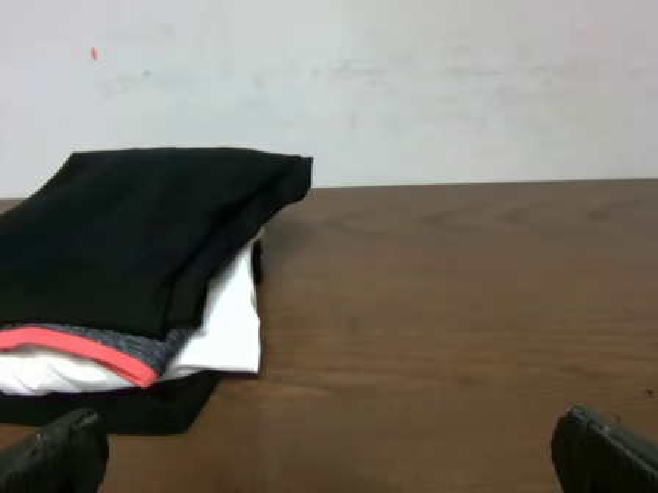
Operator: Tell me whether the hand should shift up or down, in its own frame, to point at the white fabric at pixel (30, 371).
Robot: down
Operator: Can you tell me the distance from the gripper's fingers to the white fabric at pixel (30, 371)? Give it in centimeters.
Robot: 26.5 centimeters
